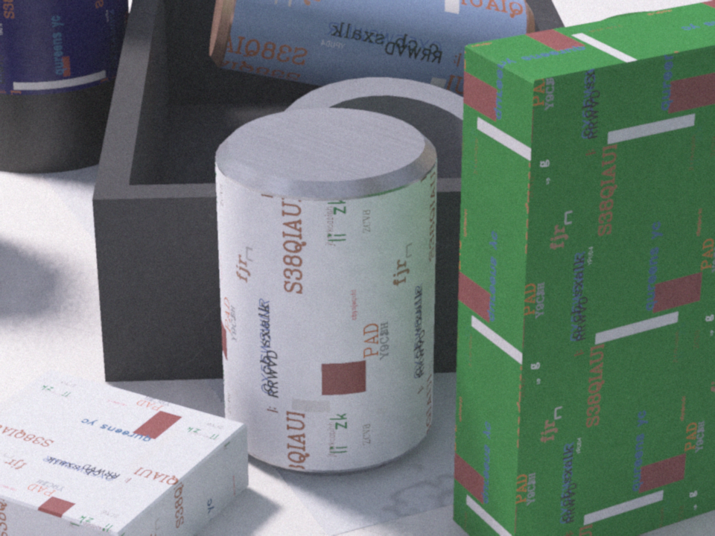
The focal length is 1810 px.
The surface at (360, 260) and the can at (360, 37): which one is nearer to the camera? surface at (360, 260)
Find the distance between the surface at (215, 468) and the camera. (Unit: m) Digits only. 0.594
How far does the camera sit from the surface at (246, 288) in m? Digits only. 0.599
